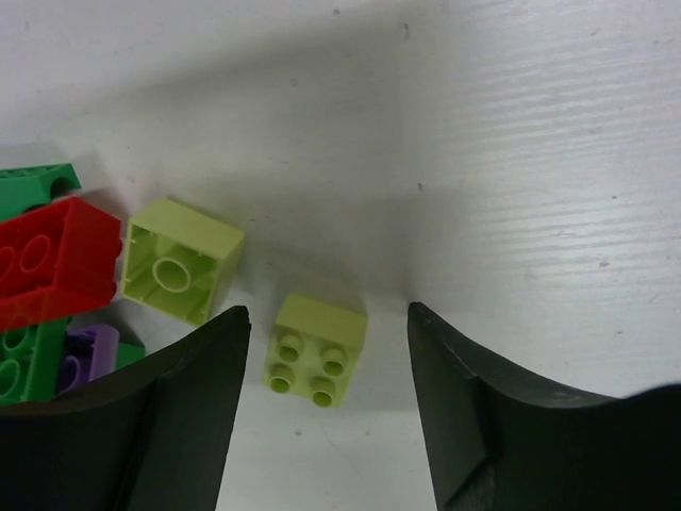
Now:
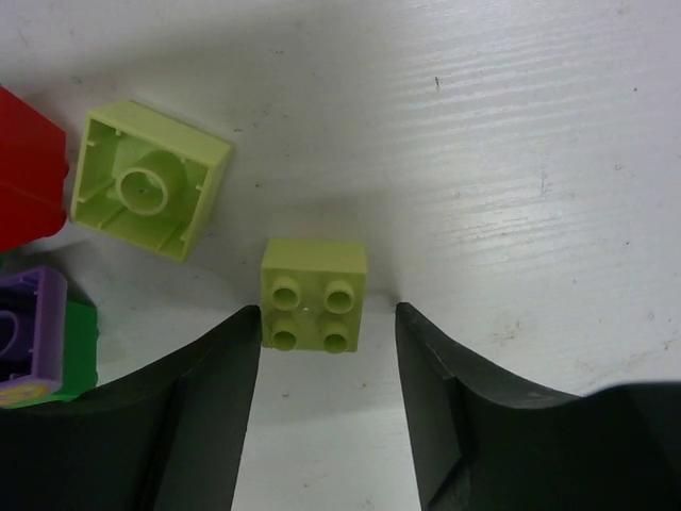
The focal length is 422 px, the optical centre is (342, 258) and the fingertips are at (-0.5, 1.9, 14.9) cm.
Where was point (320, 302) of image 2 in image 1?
[316, 363]
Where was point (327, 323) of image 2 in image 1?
[318, 381]
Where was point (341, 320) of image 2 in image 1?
[330, 382]
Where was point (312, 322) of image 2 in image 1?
[306, 377]
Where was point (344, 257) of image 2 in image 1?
[342, 329]
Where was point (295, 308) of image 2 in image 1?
[294, 363]
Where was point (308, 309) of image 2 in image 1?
[304, 366]
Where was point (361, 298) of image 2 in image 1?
[351, 368]
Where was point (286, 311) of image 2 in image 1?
[287, 364]
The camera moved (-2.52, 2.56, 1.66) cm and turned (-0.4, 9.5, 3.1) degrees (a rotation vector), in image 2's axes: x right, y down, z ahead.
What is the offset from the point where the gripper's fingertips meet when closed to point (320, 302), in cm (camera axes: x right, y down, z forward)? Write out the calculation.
Match in image 1: (316, 363)
Lens distortion: small
Corrected for the turn = (316, 363) rotated by (0.4, -9.5, -3.1) degrees = (250, 365)
Disparity in x = 250 − 320 = -70 px
Pixels from centre = 250 − 342 = -92 px
Depth = (focal length × move right − pixels from centre × move ahead) ÷ disparity = (422 × (-2.52) − (-92) × 1.66) ÷ (-70) = (-1063.44 − (-152.72)) ÷ (-70) = -910.72 ÷ (-70) = 13.0 cm
Right of the camera = (x − centre x) × depth ÷ focal length = (320 − 342) × 13.0 ÷ 422 = -0.7 cm
Down from the camera = (y − centre y) × depth ÷ focal length = (302 − 258) × 13.0 ÷ 422 = 1.4 cm
From the fingertips = (right, down, depth) − fingertips = (-0.7, 1.4, 13.0) − (-0.5, 1.9, 14.9) = (-0.2, -0.5, -1.9) cm
Would closing now pinch that exact spot? no
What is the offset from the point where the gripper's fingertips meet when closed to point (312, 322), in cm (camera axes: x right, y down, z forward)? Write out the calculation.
Match in image 1: (306, 377)
Lens distortion: small
Corrected for the turn = (306, 377) rotated by (0.4, -9.5, -3.1) degrees = (241, 381)
Disparity in x = 241 − 312 = -71 px
Pixels from centre = 241 − 342 = -101 px
Depth = (focal length × move right − pixels from centre × move ahead) ÷ disparity = (422 × (-2.52) − (-101) × 1.66) ÷ (-71) = (-1063.44 − (-167.66)) ÷ (-71) = -895.78 ÷ (-71) = 12.6 cm
Right of the camera = (x − centre x) × depth ÷ focal length = (312 − 342) × 12.6 ÷ 422 = -0.9 cm
Down from the camera = (y − centre y) × depth ÷ focal length = (322 − 258) × 12.6 ÷ 422 = 1.9 cm
From the fingertips = (right, down, depth) − fingertips = (-0.9, 1.9, 12.6) − (-0.5, 1.9, 14.9) = (-0.4, 0.0, -2.3) cm
Would closing now pinch that exact spot? maybe
